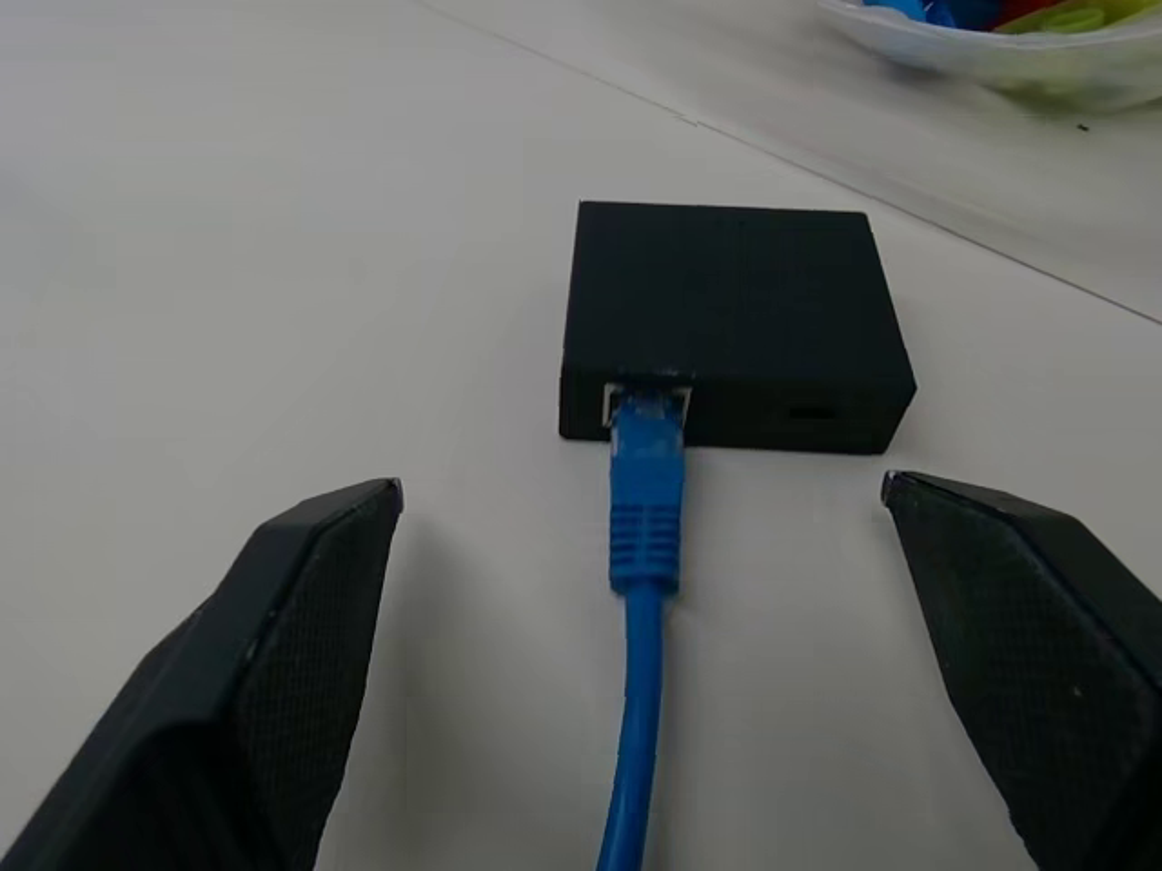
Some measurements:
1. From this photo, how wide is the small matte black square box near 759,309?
5.4 centimeters.
